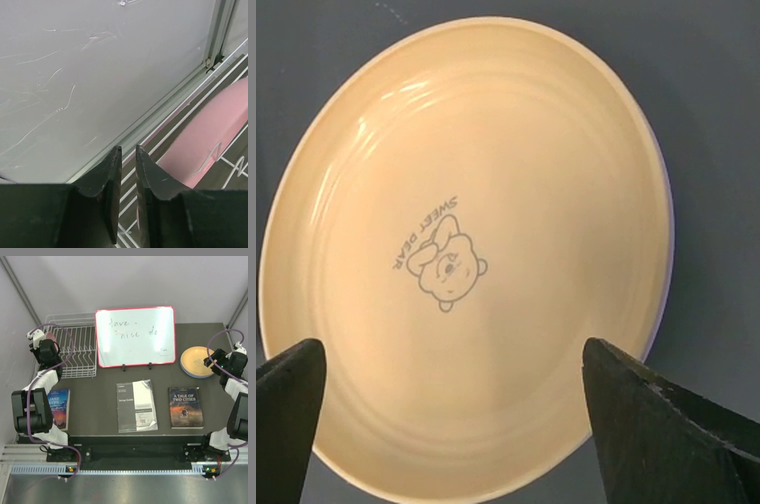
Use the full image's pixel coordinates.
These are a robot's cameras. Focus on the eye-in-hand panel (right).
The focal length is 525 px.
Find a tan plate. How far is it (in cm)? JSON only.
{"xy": [464, 262], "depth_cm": 23.0}
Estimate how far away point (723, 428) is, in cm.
8.4
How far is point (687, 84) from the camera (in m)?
0.214
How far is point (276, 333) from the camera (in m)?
0.253
